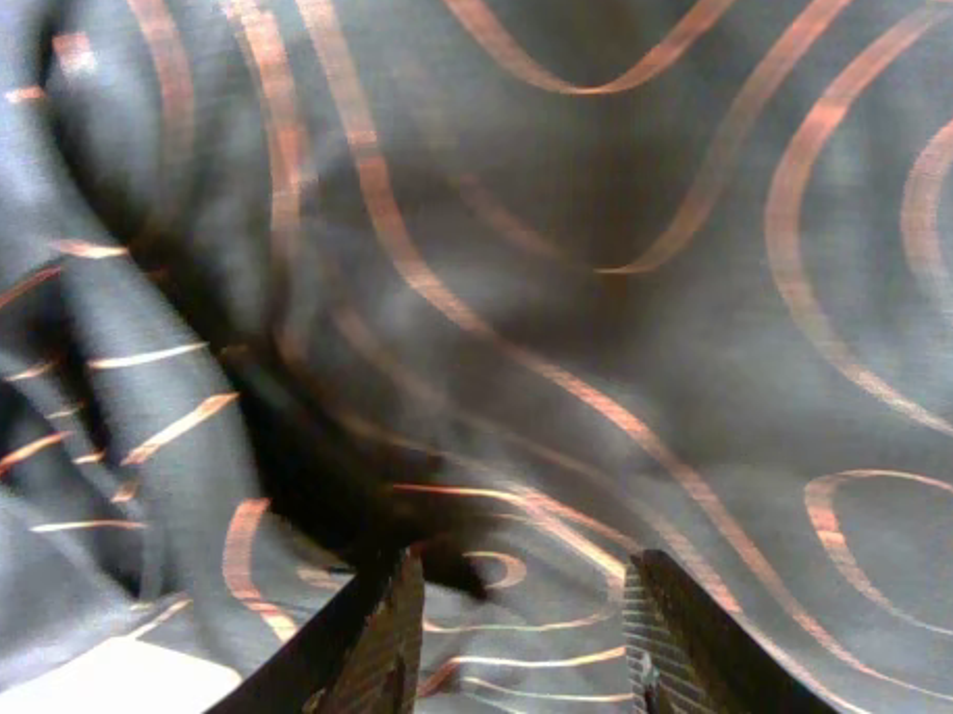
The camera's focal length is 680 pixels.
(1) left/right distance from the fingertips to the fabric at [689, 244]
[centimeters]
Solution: Right: 2.6 cm.
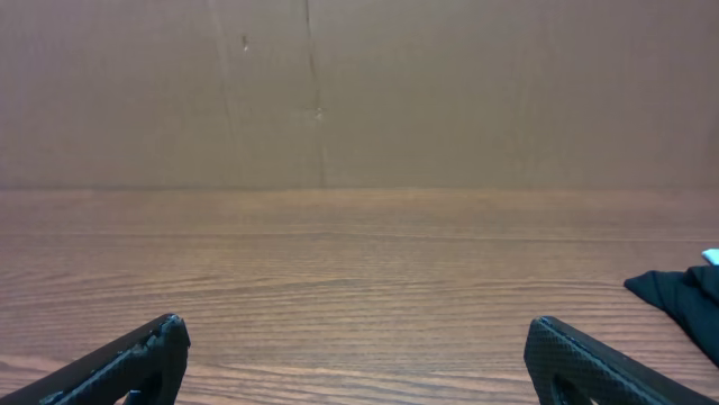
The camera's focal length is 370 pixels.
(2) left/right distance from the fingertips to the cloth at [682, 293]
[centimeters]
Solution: Right: 30.3 cm.
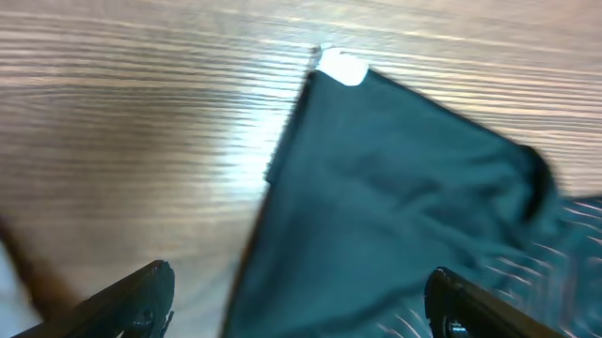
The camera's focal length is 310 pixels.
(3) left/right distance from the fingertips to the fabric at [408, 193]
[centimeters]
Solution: Right: 6.7 cm.
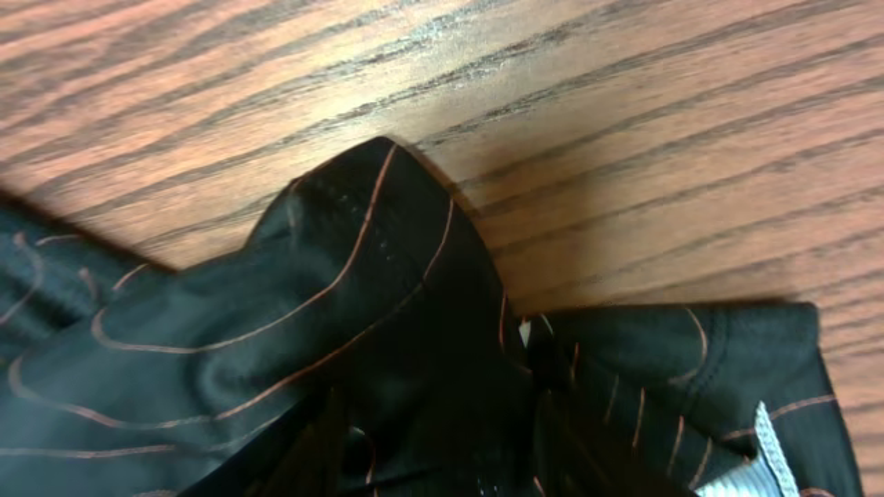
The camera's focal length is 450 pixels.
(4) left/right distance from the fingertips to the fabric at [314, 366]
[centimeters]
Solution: Left: 2.6 cm.
